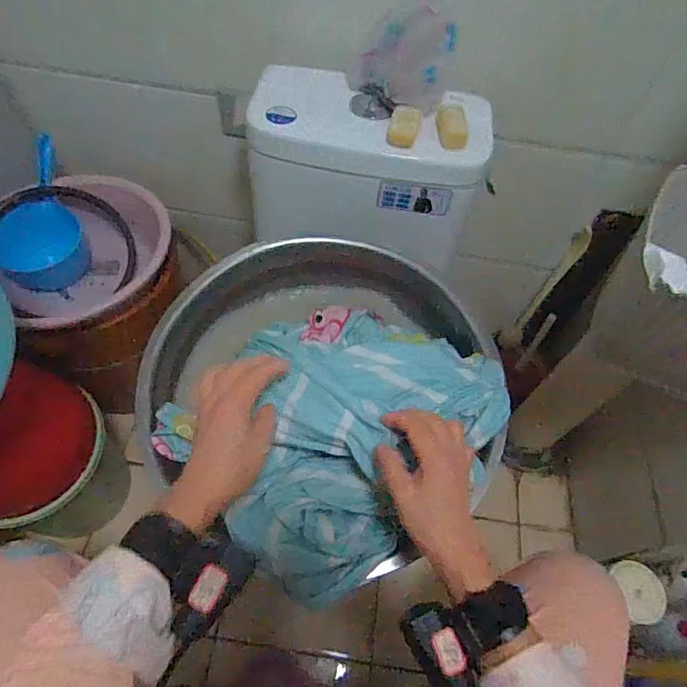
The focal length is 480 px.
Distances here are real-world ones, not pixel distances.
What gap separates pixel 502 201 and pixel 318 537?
2.884 ft

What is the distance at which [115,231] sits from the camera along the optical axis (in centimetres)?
97.6

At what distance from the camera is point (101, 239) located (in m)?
0.967

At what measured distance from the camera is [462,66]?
2.787 feet

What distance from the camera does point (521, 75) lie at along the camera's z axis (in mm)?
850

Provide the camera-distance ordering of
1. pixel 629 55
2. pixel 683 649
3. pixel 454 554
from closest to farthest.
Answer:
pixel 454 554
pixel 629 55
pixel 683 649

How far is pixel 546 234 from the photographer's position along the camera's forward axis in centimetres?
108.8

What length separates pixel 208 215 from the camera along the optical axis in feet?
3.764

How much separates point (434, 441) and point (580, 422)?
0.753m

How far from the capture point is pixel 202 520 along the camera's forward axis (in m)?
0.363

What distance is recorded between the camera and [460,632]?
1.202 feet

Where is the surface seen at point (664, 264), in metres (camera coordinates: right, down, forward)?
(0.280, -0.069, 0.418)

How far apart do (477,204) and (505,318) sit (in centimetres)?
29.8

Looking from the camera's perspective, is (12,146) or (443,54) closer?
(443,54)

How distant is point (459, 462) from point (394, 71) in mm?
543

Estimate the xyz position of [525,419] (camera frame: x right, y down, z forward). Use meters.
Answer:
(0.453, 0.190, 1.193)

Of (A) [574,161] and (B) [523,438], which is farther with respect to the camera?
(B) [523,438]

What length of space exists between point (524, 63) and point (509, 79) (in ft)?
0.119

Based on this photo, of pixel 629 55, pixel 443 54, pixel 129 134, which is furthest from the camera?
pixel 129 134

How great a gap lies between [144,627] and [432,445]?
0.257 metres

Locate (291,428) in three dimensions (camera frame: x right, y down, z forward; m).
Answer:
(-0.054, 0.087, 0.492)

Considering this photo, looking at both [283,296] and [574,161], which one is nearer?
[283,296]

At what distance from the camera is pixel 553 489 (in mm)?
1147
